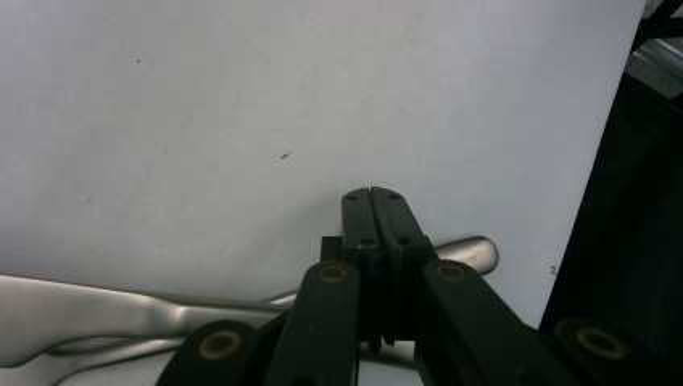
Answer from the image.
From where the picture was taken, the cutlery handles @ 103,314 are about 83 mm away.
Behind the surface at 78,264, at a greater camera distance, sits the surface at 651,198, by 68 mm.
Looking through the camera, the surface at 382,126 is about 118 mm away.
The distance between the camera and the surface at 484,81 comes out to 129 mm.
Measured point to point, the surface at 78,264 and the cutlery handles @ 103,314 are 22 mm apart.
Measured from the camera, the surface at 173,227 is 101 mm away.
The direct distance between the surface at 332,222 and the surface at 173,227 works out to 47 mm.
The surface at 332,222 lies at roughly 110 mm from the camera.
